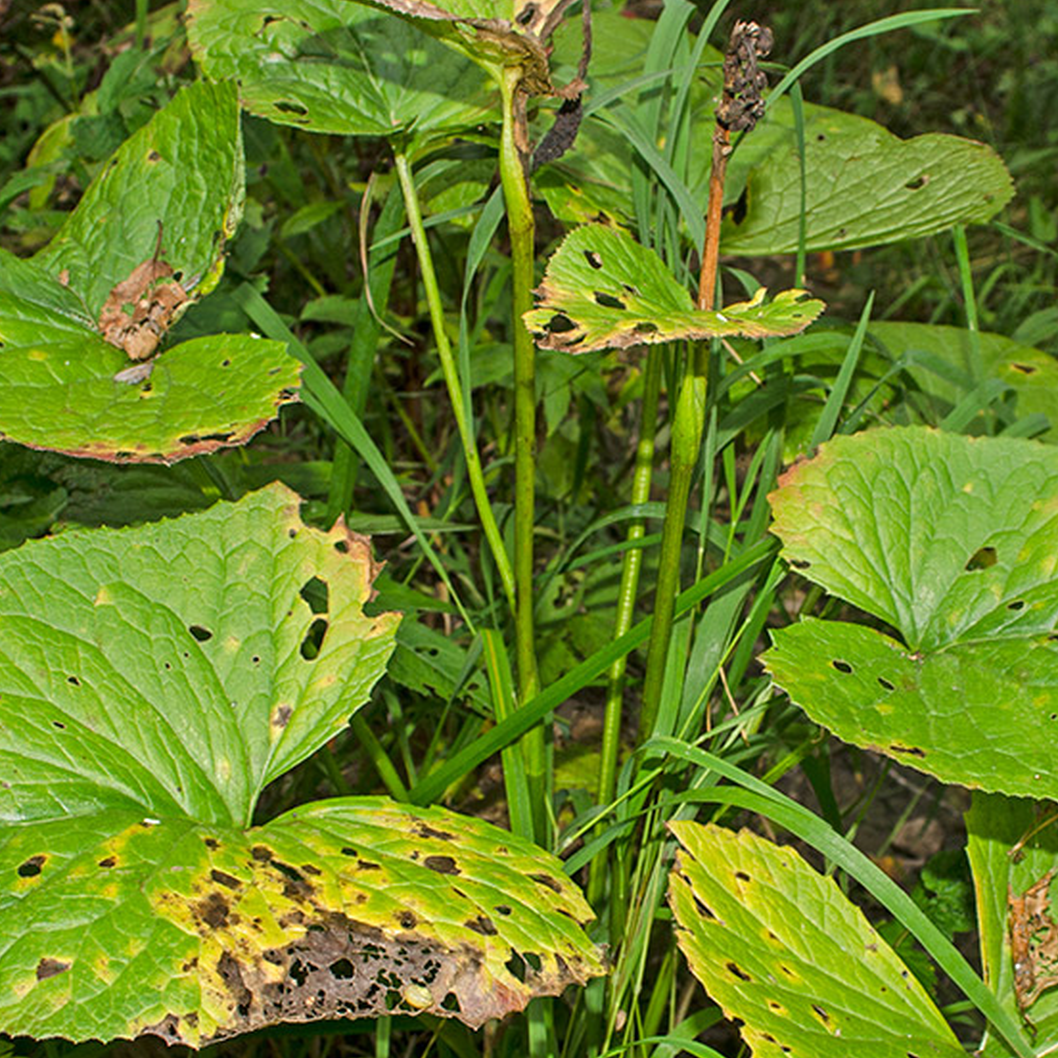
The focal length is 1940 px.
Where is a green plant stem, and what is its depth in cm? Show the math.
Location: (524, 390)
Edge pixels: (510, 77), (529, 696)
Size in pixels = sqrt((529 - 510)^2 + (696 - 77)^2) = 619 px
Real size: about 20.3 cm
Distance = focal length * real size / size in pixels = 1940 * 20.3 / 619 = 63.6 cm
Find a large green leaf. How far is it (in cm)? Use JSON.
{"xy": [125, 811], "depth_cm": 55.2}
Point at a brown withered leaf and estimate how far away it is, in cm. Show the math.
Location: (1035, 943)
Edge pixels: (1034, 1003), (1035, 880)
Size in pixels = sqrt((1035 - 1034)^2 + (1003 - 880)^2) = 123 px
Real size: about 4.0 cm
Distance = focal length * real size / size in pixels = 1940 * 4.0 / 123 = 63.1 cm
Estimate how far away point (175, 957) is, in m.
0.50
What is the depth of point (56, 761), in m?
0.56
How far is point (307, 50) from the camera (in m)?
0.69
